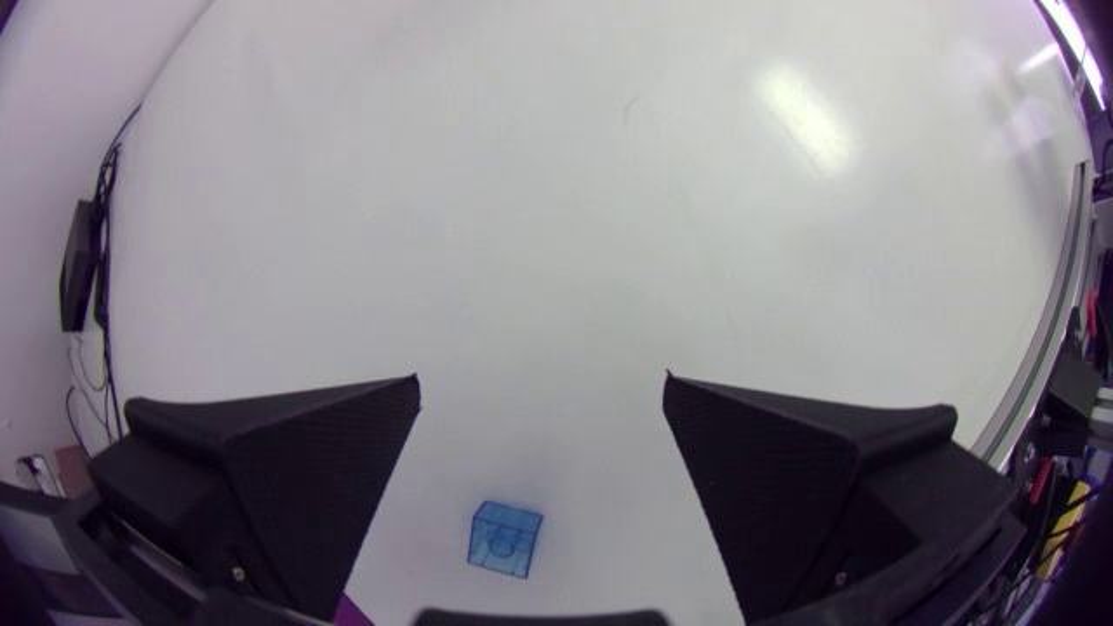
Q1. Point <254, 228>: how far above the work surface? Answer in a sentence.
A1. It's 0 millimeters up.

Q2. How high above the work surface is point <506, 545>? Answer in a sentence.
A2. It's 18 millimeters up.

